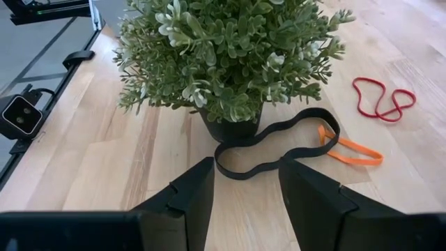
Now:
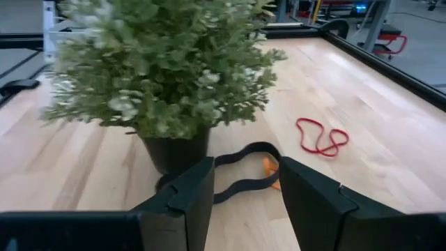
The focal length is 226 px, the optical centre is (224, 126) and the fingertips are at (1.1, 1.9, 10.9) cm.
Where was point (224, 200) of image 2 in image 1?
[274, 169]
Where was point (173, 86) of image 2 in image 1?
[236, 66]
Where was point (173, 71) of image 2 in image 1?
[237, 56]
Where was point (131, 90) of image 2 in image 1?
[199, 79]
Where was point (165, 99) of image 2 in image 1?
[229, 83]
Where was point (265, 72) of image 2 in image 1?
[332, 43]
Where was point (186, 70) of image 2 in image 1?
[251, 53]
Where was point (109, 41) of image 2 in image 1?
[182, 38]
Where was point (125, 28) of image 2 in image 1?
[193, 21]
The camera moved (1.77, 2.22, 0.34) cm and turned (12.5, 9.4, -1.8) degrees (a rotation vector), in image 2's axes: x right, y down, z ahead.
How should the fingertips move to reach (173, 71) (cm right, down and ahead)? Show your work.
Match in image 1: (237, 56)
Lens distortion: small
With the camera's turn undone = (237, 56) rotated by (-12.5, -9.4, 1.8) degrees = (201, 107)
Disparity in y = 107 - 71 = 36 px
Pixels from centre = 107 - 126 = -19 px
Depth = (focal length * move down - pixels from centre * move ahead) / disparity = (226 * 2.22 - (-19) * 0.34) / 36 = (501.72 - (-6.46)) / 36 = 508.18 / 36 = 14.1 cm
Right of the camera = (x - centre x) * depth / focal length = (173 - 224) * 14.1 / 226 = -3.2 cm
Down from the camera = (y - centre y) * depth / focal length = (71 - 126) * 14.1 / 226 = -3.4 cm
From the fingertips = (right, down, depth) - fingertips = (-3.2, -3.4, 14.1) - (1.1, 1.9, 10.9) = (-4.3, -5.3, 3.2) cm
Between the fingers? no
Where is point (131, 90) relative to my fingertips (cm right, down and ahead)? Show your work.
Match in image 1: (199, 79)
Lens distortion: small
With the camera's turn undone = (199, 79) rotated by (-12.5, -9.4, 1.8) degrees = (162, 127)
Disparity in y = 127 - 90 = 37 px
Pixels from centre = 127 - 126 = 1 px
Depth = (focal length * move down - pixels from centre * move ahead) / disparity = (226 * 2.22 - 1 * 0.34) / 37 = (501.72 - 0.34) / 37 = 501.38 / 37 = 13.6 cm
Right of the camera = (x - centre x) * depth / focal length = (131 - 224) * 13.6 / 226 = -5.6 cm
Down from the camera = (y - centre y) * depth / focal length = (90 - 126) * 13.6 / 226 = -2.2 cm
From the fingertips = (right, down, depth) - fingertips = (-5.6, -2.2, 13.6) - (1.1, 1.9, 10.9) = (-6.7, -4.1, 2.7) cm
Between the fingers? no
